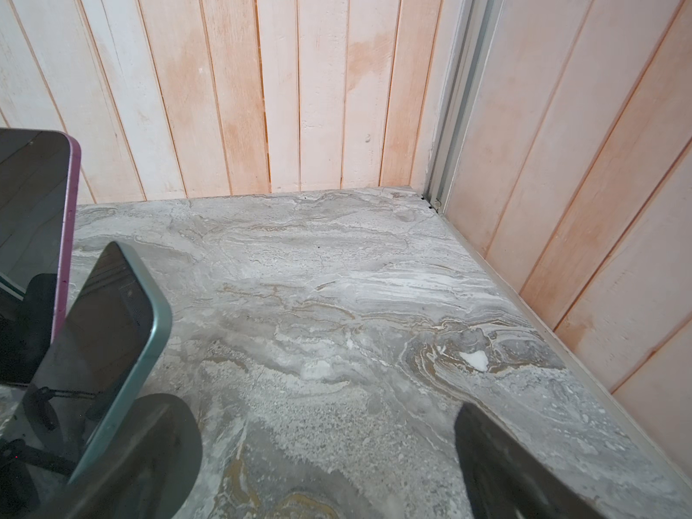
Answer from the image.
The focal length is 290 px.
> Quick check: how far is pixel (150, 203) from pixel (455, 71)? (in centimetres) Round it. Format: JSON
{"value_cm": 48}
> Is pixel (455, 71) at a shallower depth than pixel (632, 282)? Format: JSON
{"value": false}
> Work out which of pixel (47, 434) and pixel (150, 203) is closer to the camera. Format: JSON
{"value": "pixel (47, 434)"}
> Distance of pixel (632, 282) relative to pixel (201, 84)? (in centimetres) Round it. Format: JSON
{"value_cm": 51}
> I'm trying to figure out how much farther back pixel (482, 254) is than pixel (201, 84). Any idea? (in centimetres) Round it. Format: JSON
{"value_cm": 8}
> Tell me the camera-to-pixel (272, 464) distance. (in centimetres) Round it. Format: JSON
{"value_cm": 18}
